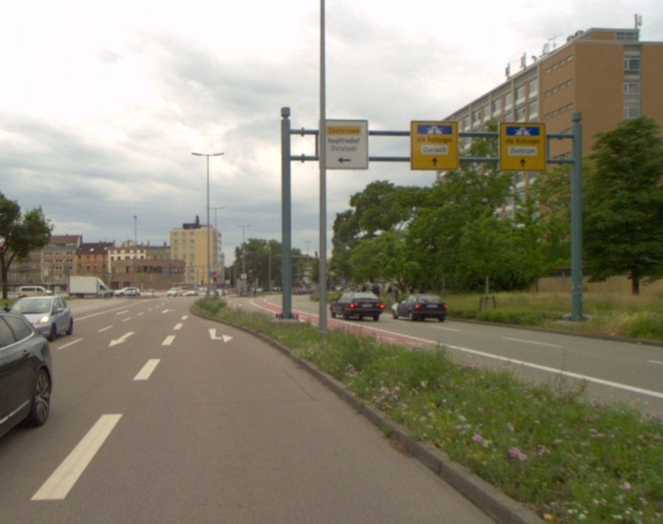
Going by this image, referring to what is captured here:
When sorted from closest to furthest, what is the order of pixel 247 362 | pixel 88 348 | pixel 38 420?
pixel 38 420 → pixel 247 362 → pixel 88 348

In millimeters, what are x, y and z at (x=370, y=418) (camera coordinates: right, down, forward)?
(361, 1827, 6796)

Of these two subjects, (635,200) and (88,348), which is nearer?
(88,348)

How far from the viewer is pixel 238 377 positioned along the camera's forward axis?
1039cm

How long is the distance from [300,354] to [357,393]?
415 centimetres

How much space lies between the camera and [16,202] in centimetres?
4983

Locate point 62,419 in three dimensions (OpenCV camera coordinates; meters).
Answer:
(-3.64, 2.10, 6.92)

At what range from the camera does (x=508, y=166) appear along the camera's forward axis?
73.2ft

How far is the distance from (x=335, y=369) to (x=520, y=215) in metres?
38.5

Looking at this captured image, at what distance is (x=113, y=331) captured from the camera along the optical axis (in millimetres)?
21007

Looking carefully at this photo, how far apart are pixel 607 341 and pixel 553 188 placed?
5908 cm

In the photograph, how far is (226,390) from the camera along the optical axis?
9052 mm

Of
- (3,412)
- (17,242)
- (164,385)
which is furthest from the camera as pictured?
(17,242)

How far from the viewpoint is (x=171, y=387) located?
937 centimetres

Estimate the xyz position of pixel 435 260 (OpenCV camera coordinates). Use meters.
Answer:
(8.69, -0.02, 56.71)

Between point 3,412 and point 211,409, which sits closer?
point 3,412

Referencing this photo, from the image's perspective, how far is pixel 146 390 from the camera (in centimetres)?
898

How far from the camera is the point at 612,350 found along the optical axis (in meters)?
17.5

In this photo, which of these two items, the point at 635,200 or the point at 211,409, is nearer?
the point at 211,409

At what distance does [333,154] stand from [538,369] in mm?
10779

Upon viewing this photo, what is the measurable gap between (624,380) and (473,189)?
4489cm

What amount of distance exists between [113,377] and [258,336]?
23.1 ft

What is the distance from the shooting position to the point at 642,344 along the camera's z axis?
61.3 feet
